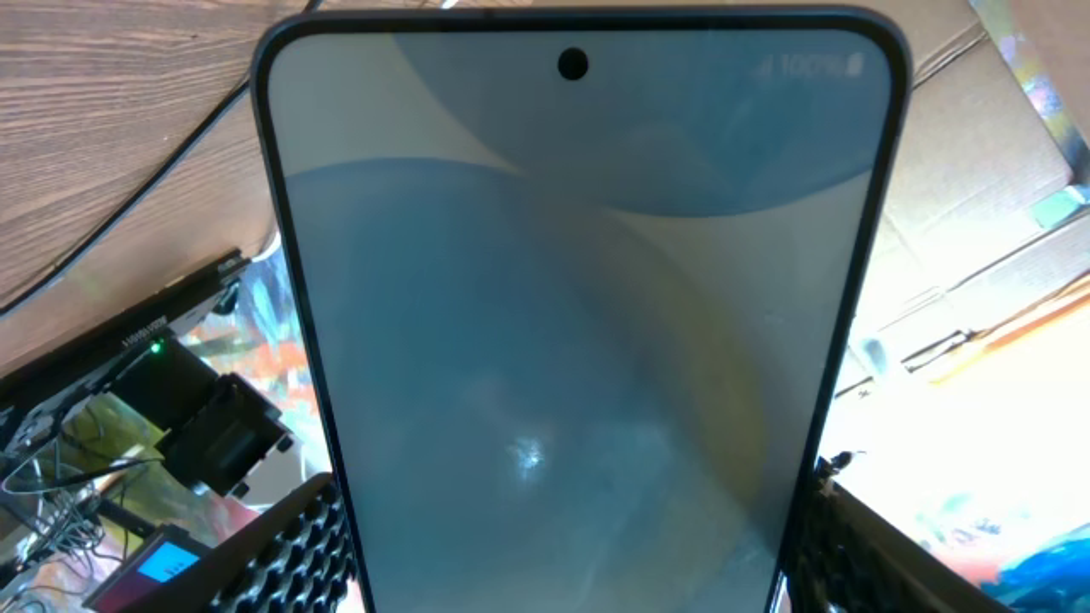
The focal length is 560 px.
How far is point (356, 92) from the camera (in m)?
0.06
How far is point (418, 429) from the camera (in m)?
0.08
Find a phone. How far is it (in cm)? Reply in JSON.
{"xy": [571, 324], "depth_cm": 7.4}
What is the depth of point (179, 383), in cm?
46.1
